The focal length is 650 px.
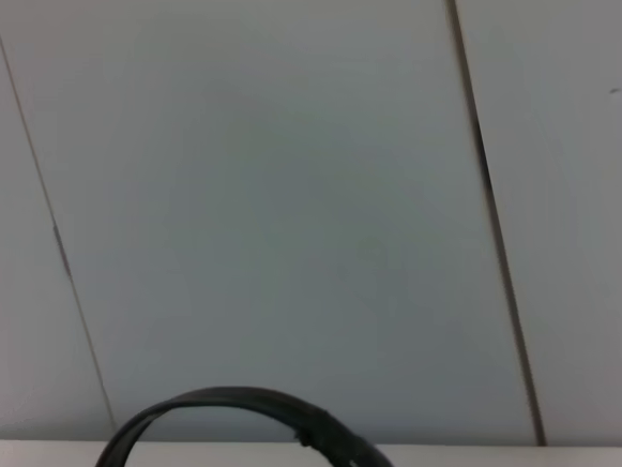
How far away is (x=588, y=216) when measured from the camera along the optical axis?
1.295 ft

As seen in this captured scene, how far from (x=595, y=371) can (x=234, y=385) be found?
0.28 meters

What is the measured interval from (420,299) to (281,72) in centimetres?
19.0

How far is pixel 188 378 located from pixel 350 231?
0.21 meters

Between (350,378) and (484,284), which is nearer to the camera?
(484,284)

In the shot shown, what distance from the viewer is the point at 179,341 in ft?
1.85

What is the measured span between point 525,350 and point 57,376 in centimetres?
44.0

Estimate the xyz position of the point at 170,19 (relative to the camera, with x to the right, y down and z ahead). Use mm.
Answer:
(-106, -161, 493)

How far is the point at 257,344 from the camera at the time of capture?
52.9cm

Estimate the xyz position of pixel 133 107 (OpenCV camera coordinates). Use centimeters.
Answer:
(-14.3, -10.2, 52.7)

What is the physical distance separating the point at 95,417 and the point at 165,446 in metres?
0.12

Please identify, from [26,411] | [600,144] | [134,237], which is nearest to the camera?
[600,144]

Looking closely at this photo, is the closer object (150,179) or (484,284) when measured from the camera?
(484,284)

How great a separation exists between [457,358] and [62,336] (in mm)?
374

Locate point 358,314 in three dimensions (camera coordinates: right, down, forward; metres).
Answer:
(0.035, 0.061, 0.484)

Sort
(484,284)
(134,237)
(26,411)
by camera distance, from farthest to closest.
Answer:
(26,411)
(134,237)
(484,284)

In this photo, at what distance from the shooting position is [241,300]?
527mm

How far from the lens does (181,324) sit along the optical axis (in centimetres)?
55.9

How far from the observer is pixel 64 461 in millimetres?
568

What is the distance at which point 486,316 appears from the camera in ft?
1.45

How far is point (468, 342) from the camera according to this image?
17.76 inches

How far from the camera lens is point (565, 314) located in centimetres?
41.6
